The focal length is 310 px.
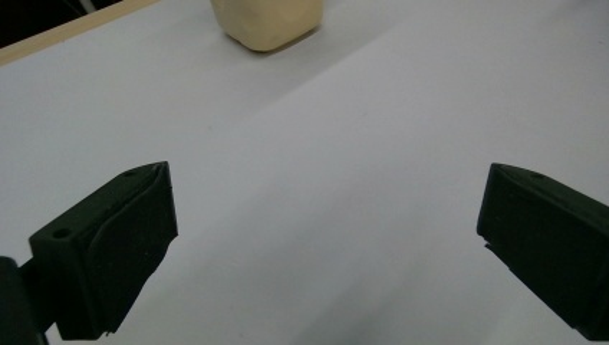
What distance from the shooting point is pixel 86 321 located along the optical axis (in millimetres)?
61

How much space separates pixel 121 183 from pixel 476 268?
0.155 metres

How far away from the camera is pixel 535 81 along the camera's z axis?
0.745 ft

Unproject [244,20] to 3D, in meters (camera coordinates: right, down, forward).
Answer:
(-0.048, -0.121, 0.248)

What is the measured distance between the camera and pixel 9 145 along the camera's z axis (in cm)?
22.9

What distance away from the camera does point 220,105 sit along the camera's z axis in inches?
9.38

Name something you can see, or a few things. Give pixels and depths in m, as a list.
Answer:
- cup [269, 22]: 0.249 m

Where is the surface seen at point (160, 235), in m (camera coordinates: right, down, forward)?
(-0.039, 0.017, 0.085)

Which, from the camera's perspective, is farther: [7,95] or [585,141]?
[7,95]

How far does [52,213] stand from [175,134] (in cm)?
8.8

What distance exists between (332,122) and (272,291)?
0.119 metres

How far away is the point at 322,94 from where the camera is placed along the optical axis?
237 millimetres

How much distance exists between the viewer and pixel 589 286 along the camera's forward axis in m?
0.063

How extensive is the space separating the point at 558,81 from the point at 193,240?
0.894 ft

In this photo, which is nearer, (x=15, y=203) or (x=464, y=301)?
(x=464, y=301)

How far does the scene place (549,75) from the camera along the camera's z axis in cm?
22.9

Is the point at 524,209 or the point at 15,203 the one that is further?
the point at 15,203

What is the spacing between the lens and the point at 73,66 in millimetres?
288
